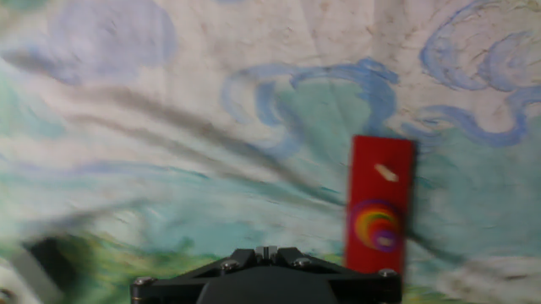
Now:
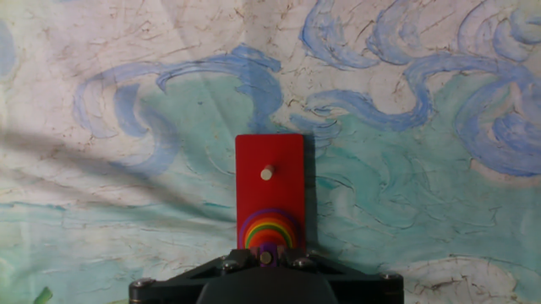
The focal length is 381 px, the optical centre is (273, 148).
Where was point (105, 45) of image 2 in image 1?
[252, 47]
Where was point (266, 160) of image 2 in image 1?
[378, 159]
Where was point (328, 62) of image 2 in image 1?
[441, 81]
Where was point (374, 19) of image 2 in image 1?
[487, 49]
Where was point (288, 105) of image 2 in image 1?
[401, 114]
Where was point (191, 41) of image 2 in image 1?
[323, 50]
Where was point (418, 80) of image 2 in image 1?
[518, 106]
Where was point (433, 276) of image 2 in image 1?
[508, 270]
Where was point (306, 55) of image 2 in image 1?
[422, 72]
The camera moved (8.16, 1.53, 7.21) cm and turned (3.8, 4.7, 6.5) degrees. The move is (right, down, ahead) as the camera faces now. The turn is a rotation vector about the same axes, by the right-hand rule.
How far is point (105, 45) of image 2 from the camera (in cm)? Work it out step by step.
Match in image 1: (252, 47)
Lens distortion: small
Corrected for the turn = (252, 47) rotated by (-3.8, -4.7, -6.5) degrees = (211, 78)
Parallax in x = 211 − 105 = 106 px
Pixels from centre = 211 − 273 = -62 px
Depth = (focal length × move right − pixels from centre × move ahead) / parallax = (381 × 8.16 − (-62) × 7.21) / 106 = (3108.96 − (-447.02)) / 106 = 3555.98 / 106 = 33.5 cm
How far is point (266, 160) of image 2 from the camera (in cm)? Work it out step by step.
Match in image 1: (378, 159)
Lens distortion: small
Corrected for the turn = (378, 159) rotated by (-3.8, -4.7, -6.5) degrees = (347, 174)
Parallax in x = 347 − 266 = 81 px
Pixels from centre = 347 − 273 = 74 px
Depth = (focal length × move right − pixels from centre × move ahead) / parallax = (381 × 8.16 − 74 × 7.21) / 81 = (3108.96 − 533.54) / 81 = 2575.42 / 81 = 31.8 cm
